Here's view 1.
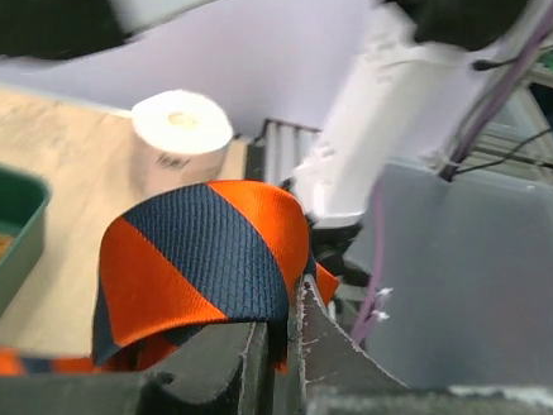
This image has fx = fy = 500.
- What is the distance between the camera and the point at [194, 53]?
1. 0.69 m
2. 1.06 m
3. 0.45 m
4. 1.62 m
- 1
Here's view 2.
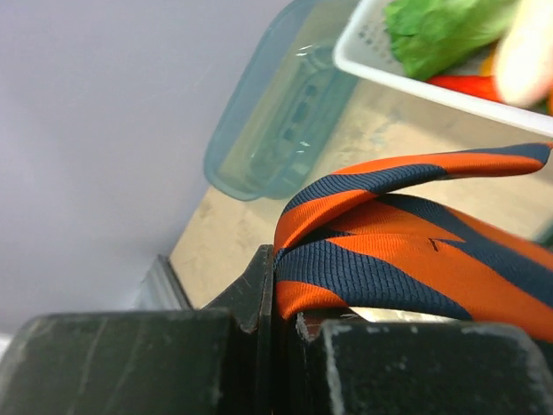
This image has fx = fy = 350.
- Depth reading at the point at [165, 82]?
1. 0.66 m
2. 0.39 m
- 1
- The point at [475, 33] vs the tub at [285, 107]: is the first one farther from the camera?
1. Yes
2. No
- 2
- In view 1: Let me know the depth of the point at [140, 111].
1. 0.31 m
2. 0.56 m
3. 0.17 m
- 2
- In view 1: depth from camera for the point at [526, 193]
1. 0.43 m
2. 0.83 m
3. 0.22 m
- 2
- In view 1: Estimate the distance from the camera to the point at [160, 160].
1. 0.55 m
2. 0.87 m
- 1
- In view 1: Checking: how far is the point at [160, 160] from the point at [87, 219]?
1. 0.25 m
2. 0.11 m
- 2
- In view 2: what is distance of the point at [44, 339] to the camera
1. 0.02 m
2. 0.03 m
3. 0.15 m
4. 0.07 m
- 2
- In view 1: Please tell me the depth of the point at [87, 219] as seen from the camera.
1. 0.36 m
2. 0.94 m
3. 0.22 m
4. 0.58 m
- 4
